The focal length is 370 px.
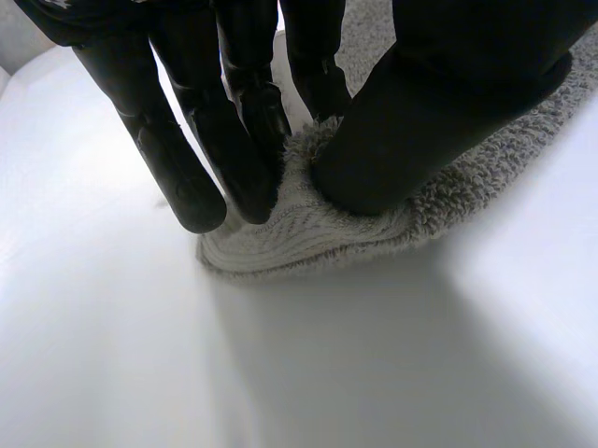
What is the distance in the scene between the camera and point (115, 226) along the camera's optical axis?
23.3 cm

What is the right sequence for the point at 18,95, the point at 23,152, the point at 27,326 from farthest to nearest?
the point at 18,95
the point at 23,152
the point at 27,326

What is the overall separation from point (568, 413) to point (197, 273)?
158mm

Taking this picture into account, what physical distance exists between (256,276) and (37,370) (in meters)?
0.12

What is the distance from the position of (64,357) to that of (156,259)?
0.07 metres

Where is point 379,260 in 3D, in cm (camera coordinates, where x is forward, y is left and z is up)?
(15.7, -3.4, -1.4)

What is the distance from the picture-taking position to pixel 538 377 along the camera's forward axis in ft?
0.40

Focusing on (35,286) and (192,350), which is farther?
(35,286)

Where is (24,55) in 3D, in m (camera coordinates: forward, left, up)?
(0.622, 0.471, 0.294)

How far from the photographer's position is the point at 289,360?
0.477 feet

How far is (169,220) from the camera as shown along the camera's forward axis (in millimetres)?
216

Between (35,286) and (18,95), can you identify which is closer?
(35,286)

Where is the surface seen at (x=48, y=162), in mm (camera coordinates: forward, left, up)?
(333, 230, 59)

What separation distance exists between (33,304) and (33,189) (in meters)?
0.14

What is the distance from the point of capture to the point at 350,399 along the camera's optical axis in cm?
13.2

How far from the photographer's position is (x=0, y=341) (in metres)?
0.21

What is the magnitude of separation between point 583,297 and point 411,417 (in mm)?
76

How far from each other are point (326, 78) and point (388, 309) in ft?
0.33

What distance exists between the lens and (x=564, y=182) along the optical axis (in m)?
0.16

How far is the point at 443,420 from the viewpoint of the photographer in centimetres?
12.2

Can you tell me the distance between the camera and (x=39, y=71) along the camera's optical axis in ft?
1.82

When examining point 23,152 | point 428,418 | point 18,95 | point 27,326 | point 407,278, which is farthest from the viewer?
point 18,95

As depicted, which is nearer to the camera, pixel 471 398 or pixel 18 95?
pixel 471 398
